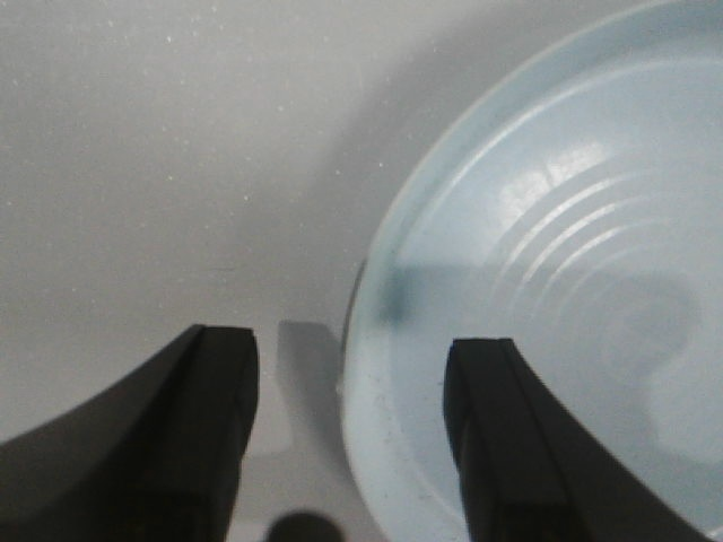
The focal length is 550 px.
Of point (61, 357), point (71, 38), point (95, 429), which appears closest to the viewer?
point (95, 429)

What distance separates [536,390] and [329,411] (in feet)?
0.263

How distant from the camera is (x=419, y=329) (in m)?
0.156

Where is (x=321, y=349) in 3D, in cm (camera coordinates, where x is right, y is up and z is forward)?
(-1.2, -2.9, 15.8)

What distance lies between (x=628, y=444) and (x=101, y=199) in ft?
0.549

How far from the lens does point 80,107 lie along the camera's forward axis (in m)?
0.135

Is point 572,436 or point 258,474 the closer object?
point 572,436

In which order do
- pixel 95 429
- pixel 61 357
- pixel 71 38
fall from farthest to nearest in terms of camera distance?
pixel 61 357, pixel 71 38, pixel 95 429

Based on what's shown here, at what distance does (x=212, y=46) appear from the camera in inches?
5.27

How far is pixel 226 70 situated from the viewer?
0.136 m

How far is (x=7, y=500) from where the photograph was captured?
6.1cm

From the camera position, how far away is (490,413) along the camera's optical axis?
0.298 ft

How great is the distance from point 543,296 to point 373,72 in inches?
3.03

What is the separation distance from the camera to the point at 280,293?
0.152m

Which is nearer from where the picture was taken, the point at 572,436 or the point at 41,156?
the point at 572,436

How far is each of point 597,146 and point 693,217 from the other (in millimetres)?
36

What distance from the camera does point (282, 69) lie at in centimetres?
13.7

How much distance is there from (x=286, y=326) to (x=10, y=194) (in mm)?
77

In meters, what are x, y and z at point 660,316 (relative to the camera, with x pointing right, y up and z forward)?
(0.086, -0.020, 0.162)

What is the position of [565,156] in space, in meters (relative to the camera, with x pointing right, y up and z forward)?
(0.054, 0.024, 0.147)

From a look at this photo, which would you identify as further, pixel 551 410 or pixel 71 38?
pixel 71 38

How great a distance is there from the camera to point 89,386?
0.155 metres

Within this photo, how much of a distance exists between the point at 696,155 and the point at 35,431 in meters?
0.162
